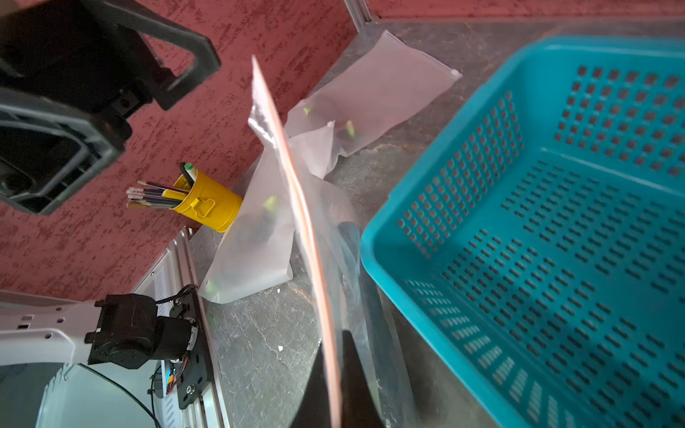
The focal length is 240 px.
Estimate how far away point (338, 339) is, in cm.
8.1
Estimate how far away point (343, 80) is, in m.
0.545
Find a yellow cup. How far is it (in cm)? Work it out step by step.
Position in the image: (207, 205)
Opposite edges: (195, 219), (214, 181)
Size in pixels = √((214 - 195)² + (219 - 181)²) = 42 px
Physical size ≈ 8.3 cm
Distance = focal length · physical size / size in pixels = 240 · 8.3 / 42 = 47.4 cm
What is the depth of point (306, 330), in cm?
33.9
